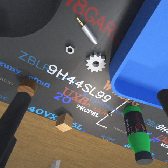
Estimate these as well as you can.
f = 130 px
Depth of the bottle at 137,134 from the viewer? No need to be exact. Estimated at 25 centimetres.
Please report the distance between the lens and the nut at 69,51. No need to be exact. The depth is 22 centimetres.
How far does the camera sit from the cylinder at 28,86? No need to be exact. Approximately 25 centimetres.
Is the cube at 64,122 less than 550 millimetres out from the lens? yes
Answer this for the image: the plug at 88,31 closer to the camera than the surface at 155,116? yes
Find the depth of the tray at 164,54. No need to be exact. It's about 21 centimetres away.
